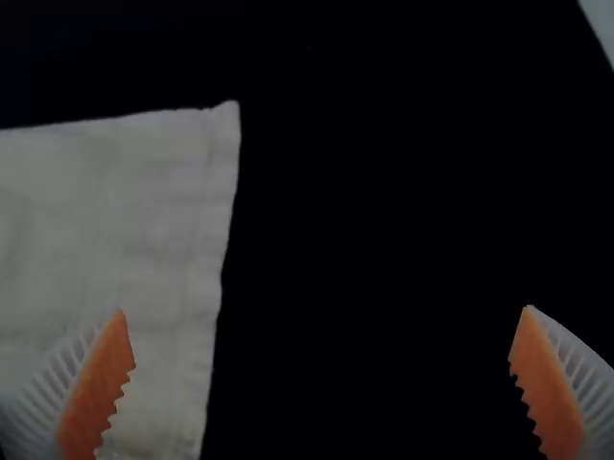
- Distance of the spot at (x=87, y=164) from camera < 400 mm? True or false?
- true
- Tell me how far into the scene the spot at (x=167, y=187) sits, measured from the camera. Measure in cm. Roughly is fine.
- Roughly 31 cm from the viewpoint.
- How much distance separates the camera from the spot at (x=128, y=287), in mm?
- About 280 mm from the camera.
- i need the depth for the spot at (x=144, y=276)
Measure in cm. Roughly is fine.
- I'd say 28 cm.
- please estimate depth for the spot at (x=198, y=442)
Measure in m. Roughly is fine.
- 0.23 m.
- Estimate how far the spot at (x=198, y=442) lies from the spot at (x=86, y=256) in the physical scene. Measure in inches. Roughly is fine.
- My estimate is 5 in.
